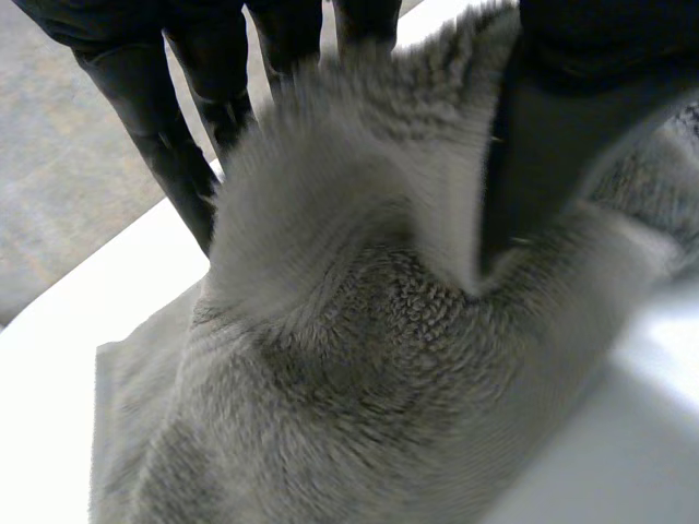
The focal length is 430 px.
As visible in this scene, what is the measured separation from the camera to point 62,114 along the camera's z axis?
0.530 meters

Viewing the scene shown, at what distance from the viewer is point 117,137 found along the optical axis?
563 mm

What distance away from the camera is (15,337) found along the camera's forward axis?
1.636 ft

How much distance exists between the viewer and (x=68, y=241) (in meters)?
0.587

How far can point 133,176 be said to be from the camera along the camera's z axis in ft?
1.930

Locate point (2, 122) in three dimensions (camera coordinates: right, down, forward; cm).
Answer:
(-41.7, -17.2, 51.0)

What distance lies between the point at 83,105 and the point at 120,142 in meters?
0.058

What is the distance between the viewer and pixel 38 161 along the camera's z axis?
53.9 cm

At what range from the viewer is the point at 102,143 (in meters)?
0.559

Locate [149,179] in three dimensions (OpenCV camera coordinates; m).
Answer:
(-0.282, -0.121, 0.598)

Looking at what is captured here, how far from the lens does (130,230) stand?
58.8cm

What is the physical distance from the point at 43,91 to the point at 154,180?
15.9 centimetres

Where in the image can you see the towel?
(360, 360)
